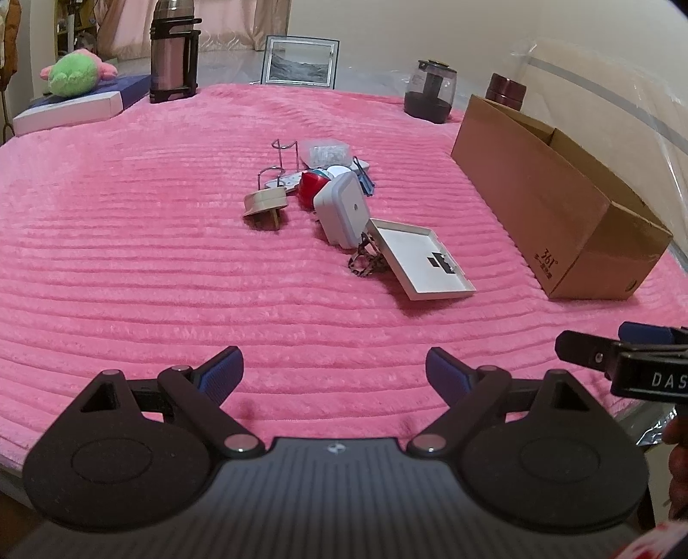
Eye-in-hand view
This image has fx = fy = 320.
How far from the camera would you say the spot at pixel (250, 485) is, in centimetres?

Approximately 4.7cm.

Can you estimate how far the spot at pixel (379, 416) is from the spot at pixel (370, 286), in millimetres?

Approximately 116mm.

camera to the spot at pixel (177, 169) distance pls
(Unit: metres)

Approximately 0.388m.

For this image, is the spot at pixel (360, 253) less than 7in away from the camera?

No.

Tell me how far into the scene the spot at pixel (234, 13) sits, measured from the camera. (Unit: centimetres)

Approximately 148.7cm.

